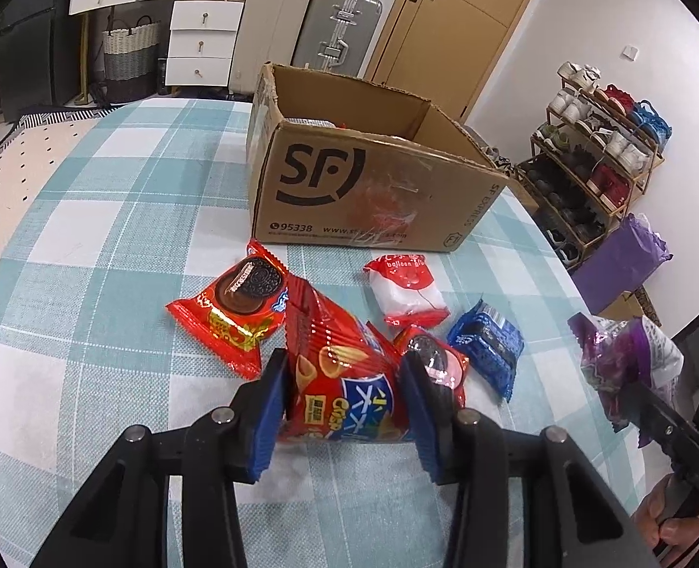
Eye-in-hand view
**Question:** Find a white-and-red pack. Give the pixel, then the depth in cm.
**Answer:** column 407, row 288, 25.8 centimeters

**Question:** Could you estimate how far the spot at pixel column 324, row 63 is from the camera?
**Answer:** ~135.7 centimeters

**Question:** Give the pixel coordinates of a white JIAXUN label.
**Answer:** Not in frame

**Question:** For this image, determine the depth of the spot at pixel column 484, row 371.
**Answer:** ~24.1 centimeters

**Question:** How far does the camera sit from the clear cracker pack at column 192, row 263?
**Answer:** Can't see any clear cracker pack

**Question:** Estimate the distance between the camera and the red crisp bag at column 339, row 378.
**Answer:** ~10.2 centimeters

